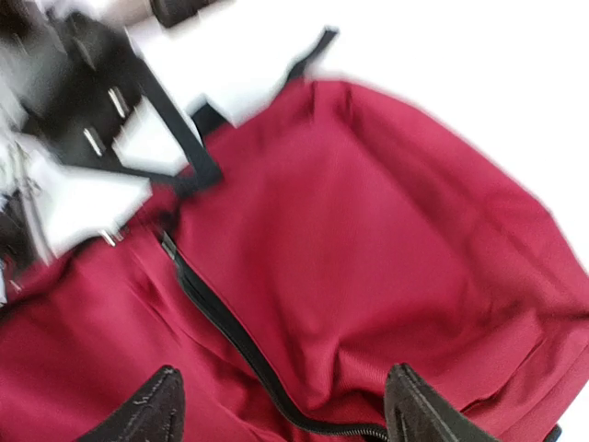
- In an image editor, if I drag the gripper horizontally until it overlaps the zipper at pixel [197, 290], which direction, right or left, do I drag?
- Left.
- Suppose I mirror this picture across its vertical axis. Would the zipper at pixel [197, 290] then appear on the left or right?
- Right.
